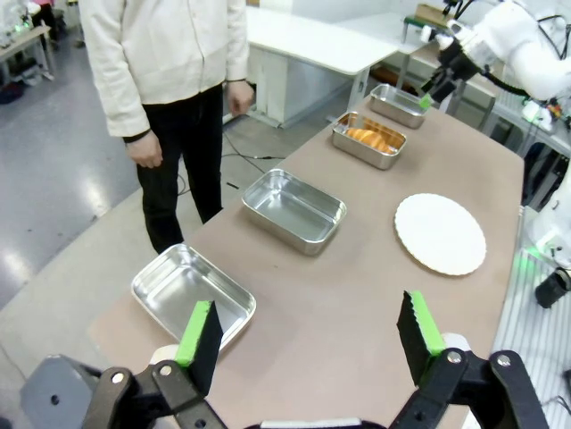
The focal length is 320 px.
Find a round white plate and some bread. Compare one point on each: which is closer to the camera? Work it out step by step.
Round white plate: at (439, 231), depth ≈ 65.8 cm
Bread: at (369, 138), depth ≈ 80.4 cm
Comparison: 65.8 < 80.4
Closer to the camera: round white plate
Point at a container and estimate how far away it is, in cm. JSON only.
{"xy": [296, 212], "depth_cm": 66.6}
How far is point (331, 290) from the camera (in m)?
0.559
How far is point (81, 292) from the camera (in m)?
1.426
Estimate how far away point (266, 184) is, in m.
0.660
